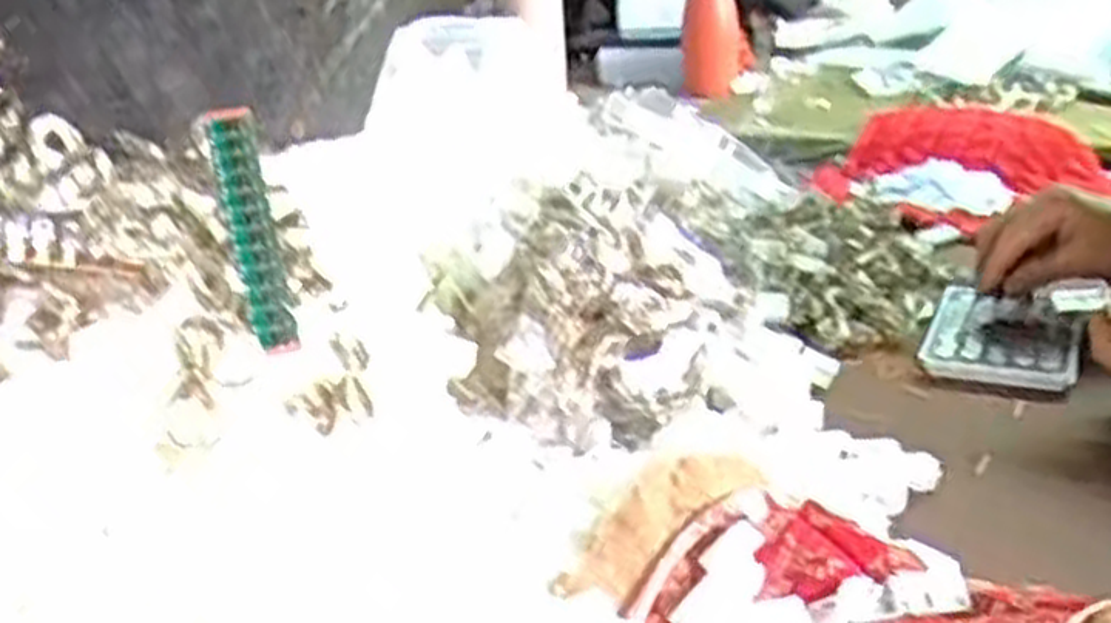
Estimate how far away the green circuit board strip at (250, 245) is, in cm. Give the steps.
Edge pixels: (224, 109), (279, 352)
Real size ≈ 11.3 cm
Size in the image = √((279 - 224)² + (352 - 109)²) = 249 px
Focal length ≈ 1160 px
Depth = focal length × real size / size in the image = 1160 × 11.3 / 249 = 52.6 cm
